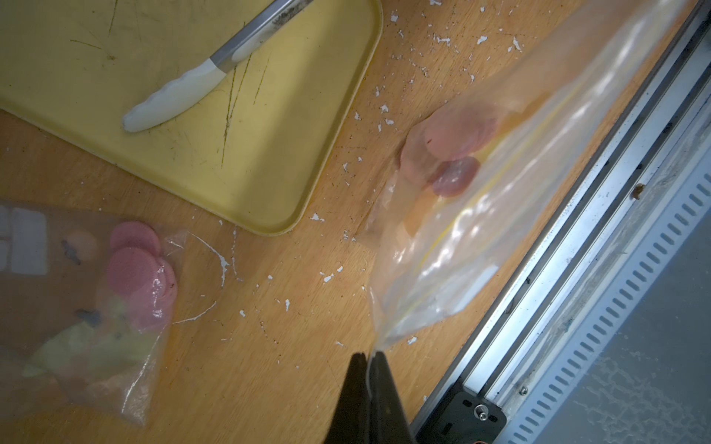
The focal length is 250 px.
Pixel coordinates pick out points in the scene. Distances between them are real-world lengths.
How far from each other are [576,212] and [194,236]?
0.381 metres

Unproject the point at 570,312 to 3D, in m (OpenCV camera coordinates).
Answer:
(0.228, 0.090, 0.273)

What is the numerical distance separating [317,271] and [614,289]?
32.0 cm

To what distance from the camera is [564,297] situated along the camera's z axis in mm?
270

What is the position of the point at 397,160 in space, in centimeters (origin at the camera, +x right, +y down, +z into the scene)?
(3.4, -5.6, 23.6)

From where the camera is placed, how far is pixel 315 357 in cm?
26.0

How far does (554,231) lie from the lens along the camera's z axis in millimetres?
259

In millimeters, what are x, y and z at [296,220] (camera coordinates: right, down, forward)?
(-60, -3, 228)

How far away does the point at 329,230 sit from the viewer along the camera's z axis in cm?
24.1

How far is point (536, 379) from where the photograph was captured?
282 mm

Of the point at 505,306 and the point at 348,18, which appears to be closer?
the point at 348,18

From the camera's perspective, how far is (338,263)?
0.246 metres

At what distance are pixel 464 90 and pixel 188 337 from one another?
34.9cm

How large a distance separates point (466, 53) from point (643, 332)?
34.9 cm

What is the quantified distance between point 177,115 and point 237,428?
29.8cm

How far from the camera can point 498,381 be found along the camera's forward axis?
0.916ft

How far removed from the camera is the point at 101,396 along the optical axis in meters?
0.232

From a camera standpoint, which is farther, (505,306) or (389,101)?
(505,306)

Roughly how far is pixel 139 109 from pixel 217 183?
0.234 ft

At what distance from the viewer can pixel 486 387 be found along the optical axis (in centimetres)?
27.9
